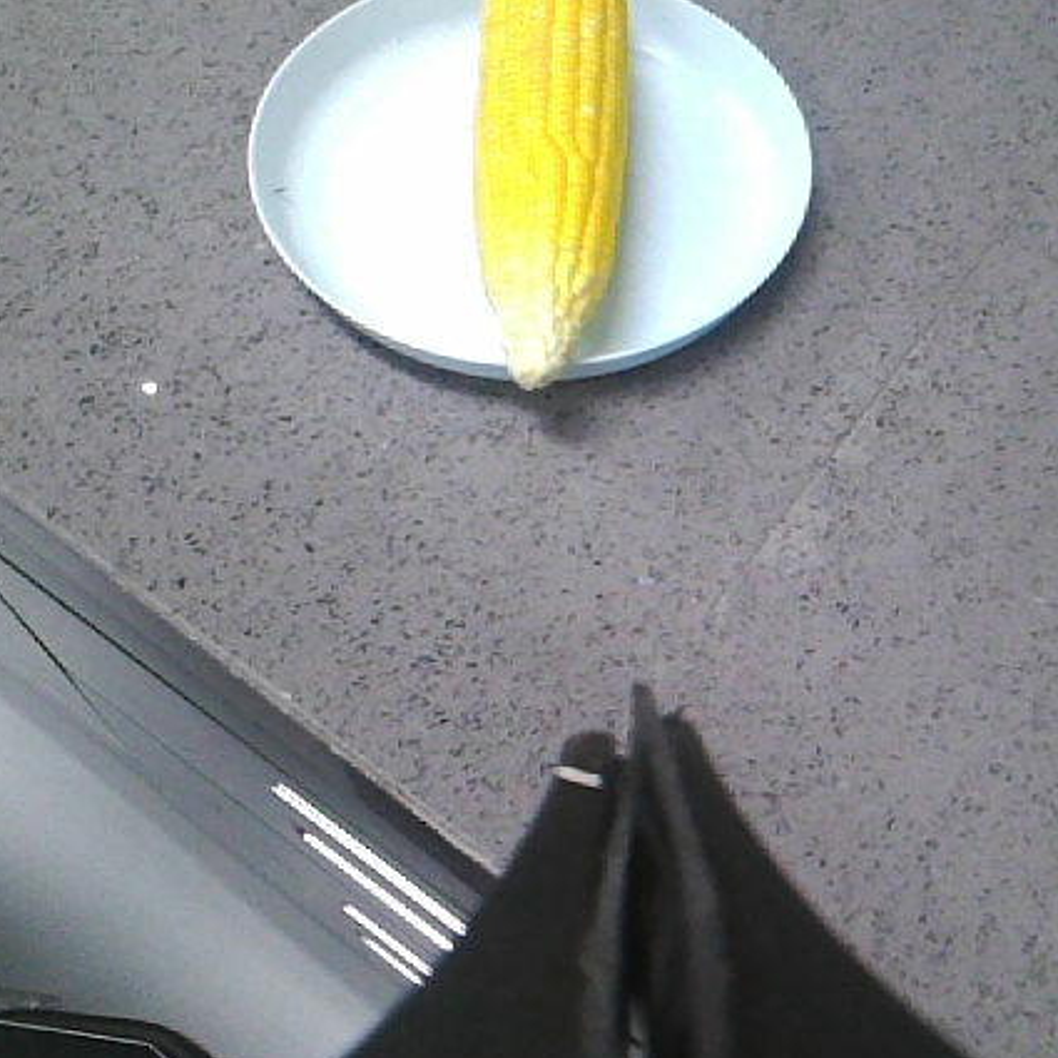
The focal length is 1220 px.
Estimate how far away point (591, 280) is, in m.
0.350
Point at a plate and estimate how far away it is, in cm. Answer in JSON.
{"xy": [359, 155], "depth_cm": 41.9}
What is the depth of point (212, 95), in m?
0.436
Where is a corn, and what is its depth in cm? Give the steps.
Position in the image: (553, 73)
Edge pixels: (476, 160), (623, 160)
Span in pixels = 623 − 476 = 147 px
Physical span ≈ 4.4 cm
Distance from the camera = focal length × physical span ÷ span in pixels = 1220 × 4.4 ÷ 147 = 36.5 cm
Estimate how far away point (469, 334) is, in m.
0.379
